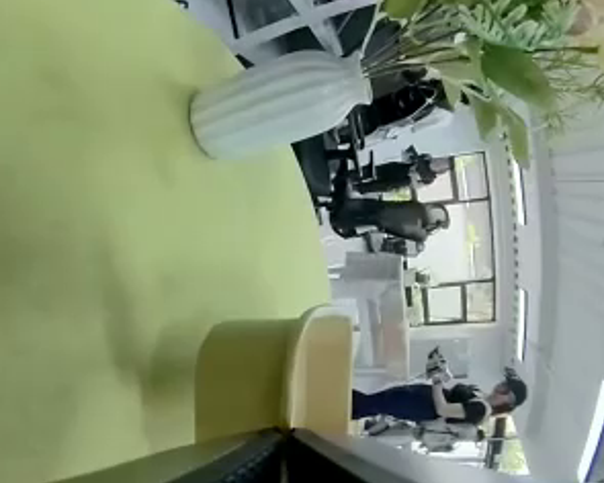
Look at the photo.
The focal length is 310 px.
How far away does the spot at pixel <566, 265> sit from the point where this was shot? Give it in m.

3.58 metres.

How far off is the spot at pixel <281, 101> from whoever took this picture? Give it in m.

0.21 metres.

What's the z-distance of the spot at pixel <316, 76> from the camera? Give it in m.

0.20 metres.

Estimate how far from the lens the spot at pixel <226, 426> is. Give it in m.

0.11 metres.

